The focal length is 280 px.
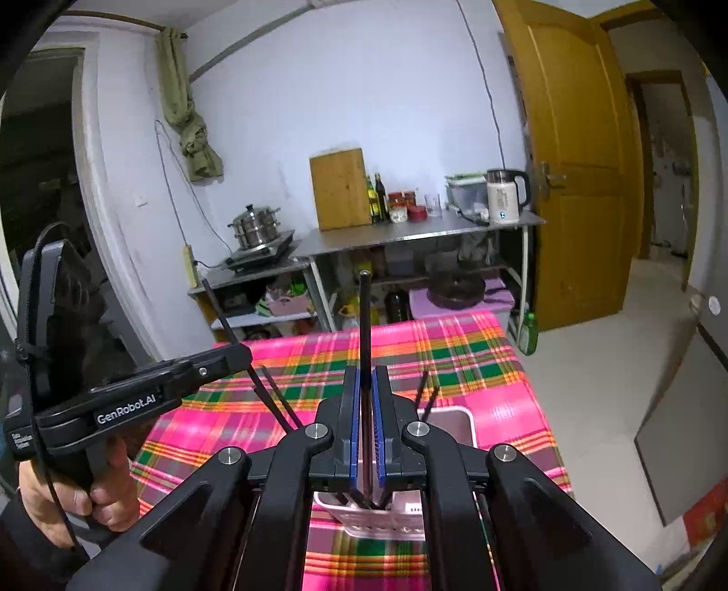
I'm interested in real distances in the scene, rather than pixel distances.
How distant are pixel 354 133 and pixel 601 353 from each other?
74.93 inches

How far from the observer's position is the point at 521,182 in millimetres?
1020

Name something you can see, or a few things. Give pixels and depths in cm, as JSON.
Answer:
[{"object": "pale holder", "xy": [448, 420], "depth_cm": 25.2}]

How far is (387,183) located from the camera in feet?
4.876

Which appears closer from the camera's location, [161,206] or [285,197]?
[161,206]

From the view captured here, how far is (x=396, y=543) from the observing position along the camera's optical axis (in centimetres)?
23.8

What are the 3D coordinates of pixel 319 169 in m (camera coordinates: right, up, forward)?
(-0.245, 0.781, 1.458)

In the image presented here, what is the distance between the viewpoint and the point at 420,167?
1424mm

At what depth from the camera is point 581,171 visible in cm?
97.6

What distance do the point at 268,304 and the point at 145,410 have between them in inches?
53.70

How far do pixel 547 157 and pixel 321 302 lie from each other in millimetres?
1350

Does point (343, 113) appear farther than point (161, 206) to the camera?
Yes

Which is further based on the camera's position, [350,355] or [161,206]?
[161,206]

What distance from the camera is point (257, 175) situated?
151.2 cm

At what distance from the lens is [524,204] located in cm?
105.7

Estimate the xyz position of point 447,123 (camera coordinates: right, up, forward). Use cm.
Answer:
(47.9, 102.5, 127.8)

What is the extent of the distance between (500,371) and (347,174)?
1.340m

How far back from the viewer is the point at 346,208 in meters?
1.511
